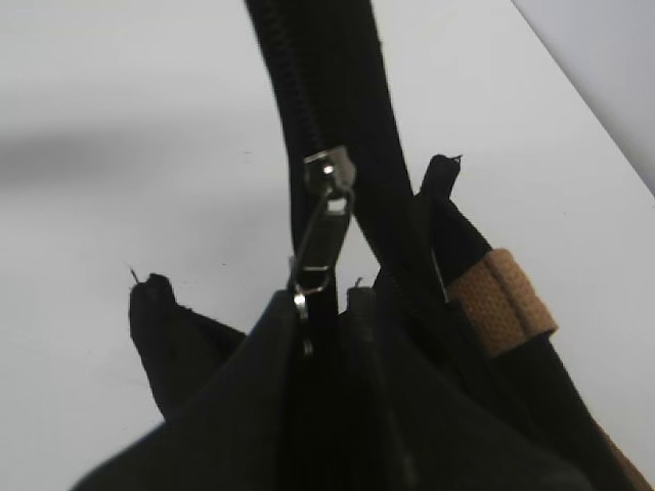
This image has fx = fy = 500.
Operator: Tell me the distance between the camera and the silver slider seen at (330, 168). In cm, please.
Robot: 10 cm.
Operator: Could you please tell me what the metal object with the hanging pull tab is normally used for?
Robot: It is normally used to open and close a zipper.
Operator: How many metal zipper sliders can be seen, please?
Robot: There is one metal zipper slider.
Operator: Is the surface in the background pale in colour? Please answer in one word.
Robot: Yes
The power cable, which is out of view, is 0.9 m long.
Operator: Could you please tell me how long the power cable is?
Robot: 0.9 m
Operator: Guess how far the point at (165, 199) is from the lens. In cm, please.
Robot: 37 cm.
